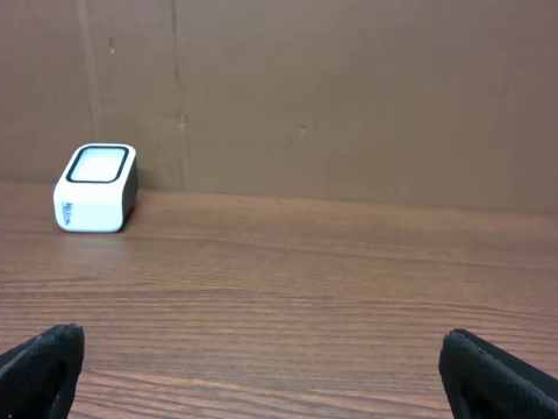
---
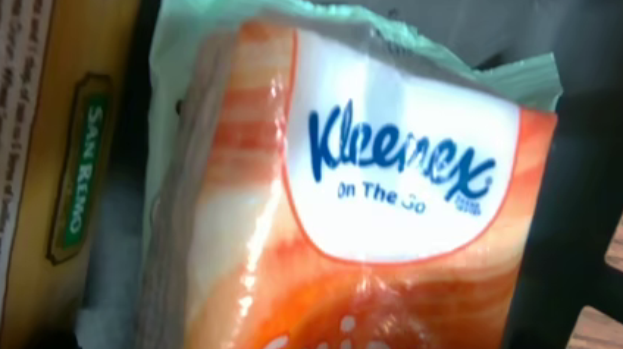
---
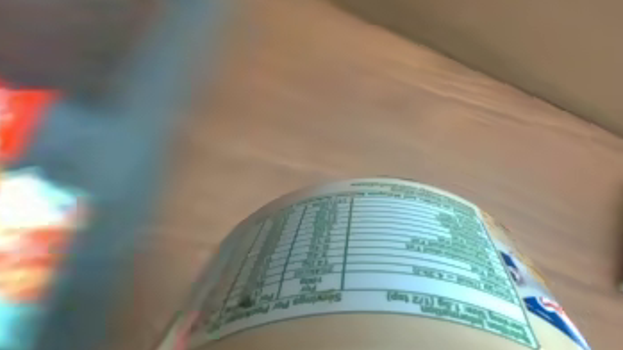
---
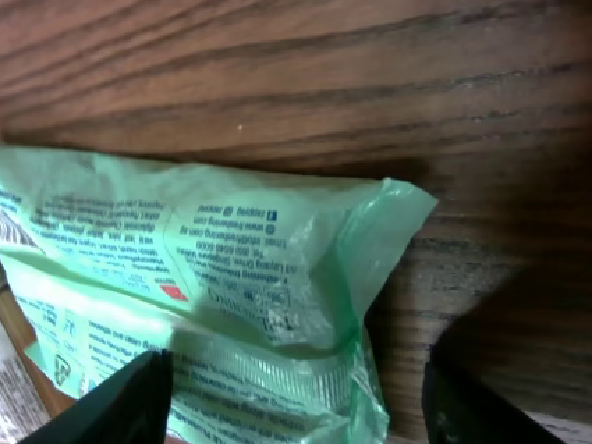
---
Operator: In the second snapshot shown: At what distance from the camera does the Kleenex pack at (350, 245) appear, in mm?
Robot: about 72 mm
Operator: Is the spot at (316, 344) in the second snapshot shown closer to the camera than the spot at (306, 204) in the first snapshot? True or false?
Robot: true
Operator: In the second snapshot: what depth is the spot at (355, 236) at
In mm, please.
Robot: about 73 mm
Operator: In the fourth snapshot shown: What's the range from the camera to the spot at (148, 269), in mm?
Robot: about 95 mm
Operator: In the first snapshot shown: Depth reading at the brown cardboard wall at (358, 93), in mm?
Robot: about 561 mm
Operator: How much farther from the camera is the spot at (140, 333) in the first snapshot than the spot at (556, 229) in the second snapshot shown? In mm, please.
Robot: 221 mm
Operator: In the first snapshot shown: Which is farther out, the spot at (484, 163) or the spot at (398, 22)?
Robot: the spot at (484, 163)
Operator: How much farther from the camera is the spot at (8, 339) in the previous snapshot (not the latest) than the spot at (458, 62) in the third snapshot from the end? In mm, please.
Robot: 296 mm
